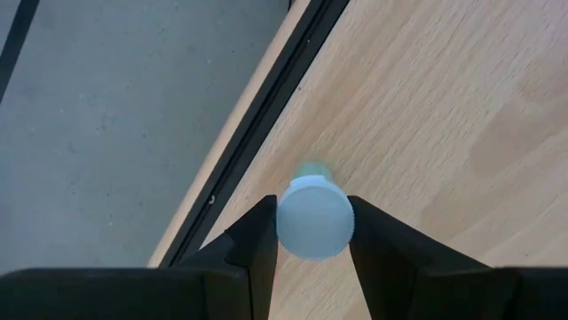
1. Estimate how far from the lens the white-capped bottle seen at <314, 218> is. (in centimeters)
9.3
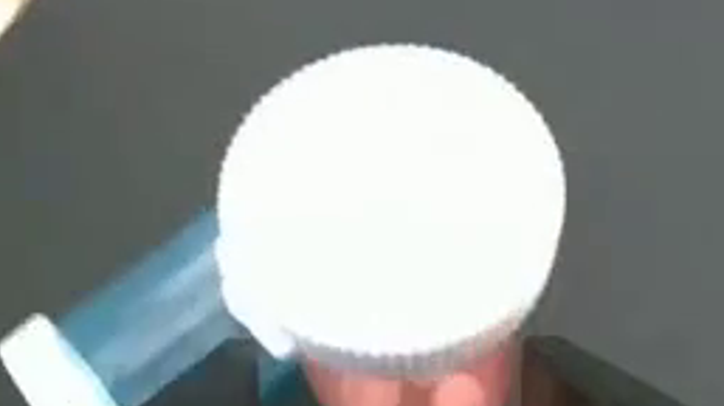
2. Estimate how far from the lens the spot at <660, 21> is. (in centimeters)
15.0
